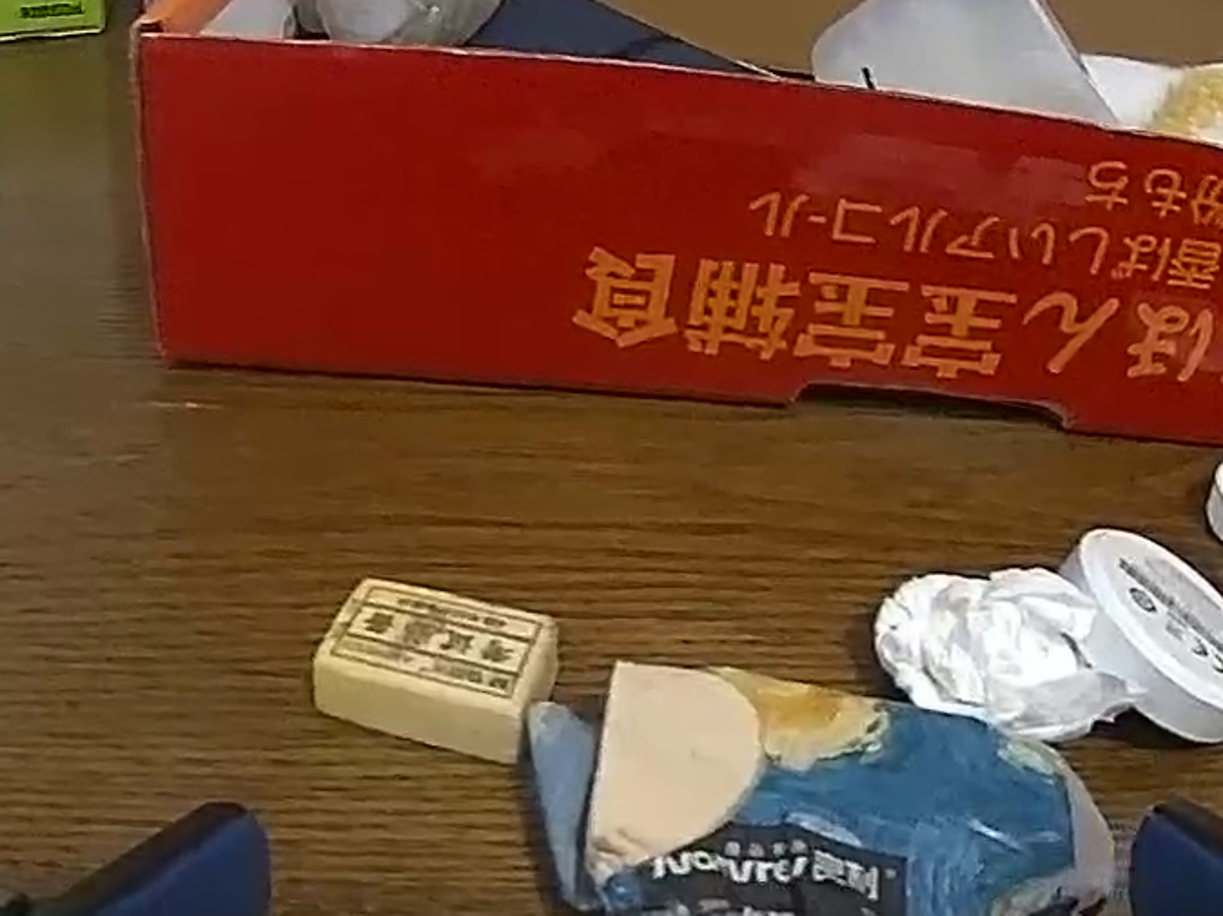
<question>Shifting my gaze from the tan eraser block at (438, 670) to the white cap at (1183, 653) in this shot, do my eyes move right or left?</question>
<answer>Right</answer>
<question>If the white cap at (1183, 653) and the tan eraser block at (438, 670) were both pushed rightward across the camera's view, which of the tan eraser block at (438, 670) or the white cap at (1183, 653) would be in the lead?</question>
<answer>The white cap</answer>
